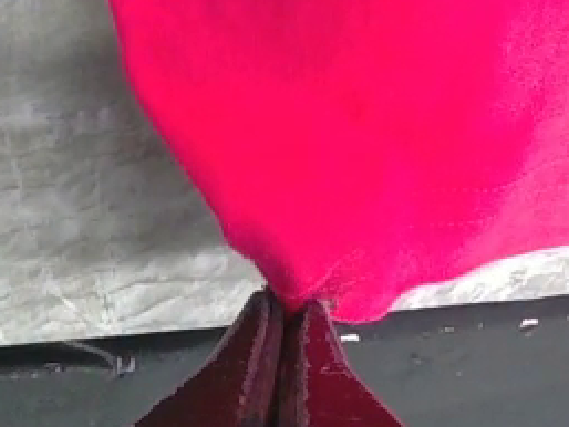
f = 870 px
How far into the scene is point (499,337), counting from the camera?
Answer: 220 mm
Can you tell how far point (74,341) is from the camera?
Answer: 170 mm
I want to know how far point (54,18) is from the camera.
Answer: 121 mm
